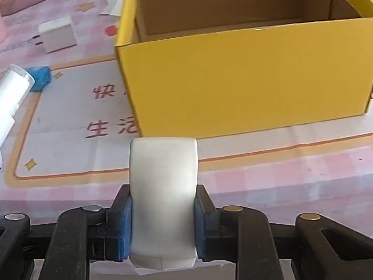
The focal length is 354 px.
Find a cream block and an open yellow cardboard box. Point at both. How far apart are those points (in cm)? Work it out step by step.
Cream block: at (164, 196), depth ~ 12.9 cm
Open yellow cardboard box: at (247, 73), depth ~ 29.1 cm
Gap in the image plane ~ 9.6 cm
Depth gap = 29.1 - 12.9 = 16.2 cm
Straight-line distance = sqrt(gap in the image plane**2 + depth gap**2) = sqrt(9.6**2 + 16.2**2) = 18.8 cm
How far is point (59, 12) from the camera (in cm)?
63.1
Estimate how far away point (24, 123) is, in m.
0.409
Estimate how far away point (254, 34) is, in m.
0.264
